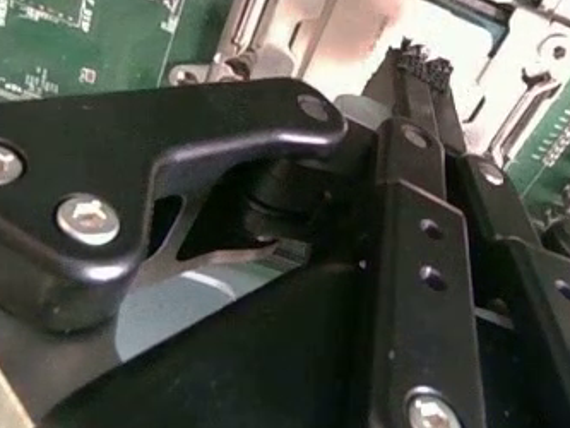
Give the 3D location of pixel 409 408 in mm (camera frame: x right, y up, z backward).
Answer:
(12, -18, -66)

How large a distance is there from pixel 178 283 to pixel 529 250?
0.470 ft

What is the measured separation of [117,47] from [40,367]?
4.96 inches

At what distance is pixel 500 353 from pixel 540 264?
15mm

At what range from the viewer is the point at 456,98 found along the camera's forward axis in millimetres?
167

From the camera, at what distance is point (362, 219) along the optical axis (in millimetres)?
102

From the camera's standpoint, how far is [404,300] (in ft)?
0.255

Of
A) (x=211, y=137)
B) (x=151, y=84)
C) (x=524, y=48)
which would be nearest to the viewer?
(x=211, y=137)

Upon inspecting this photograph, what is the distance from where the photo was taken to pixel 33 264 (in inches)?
2.75

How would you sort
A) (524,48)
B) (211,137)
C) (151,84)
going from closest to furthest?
(211,137), (524,48), (151,84)

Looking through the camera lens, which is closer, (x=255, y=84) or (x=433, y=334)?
(x=433, y=334)

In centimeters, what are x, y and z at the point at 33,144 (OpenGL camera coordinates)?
(-2.9, 0.8, -8.0)

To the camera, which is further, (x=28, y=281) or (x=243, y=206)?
(x=243, y=206)

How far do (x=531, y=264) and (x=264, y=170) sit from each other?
44 millimetres

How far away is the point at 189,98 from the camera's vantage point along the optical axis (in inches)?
3.98

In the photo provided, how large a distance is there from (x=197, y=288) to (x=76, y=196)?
14.9 centimetres

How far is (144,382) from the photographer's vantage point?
6.6 centimetres

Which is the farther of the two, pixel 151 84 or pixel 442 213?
pixel 151 84

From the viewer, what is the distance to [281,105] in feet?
0.368

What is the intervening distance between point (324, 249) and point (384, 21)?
70 mm

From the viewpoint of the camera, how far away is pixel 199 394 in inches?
2.62

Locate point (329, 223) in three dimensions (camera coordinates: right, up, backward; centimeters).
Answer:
(0.8, -0.1, -11.7)

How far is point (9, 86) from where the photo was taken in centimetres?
19.6
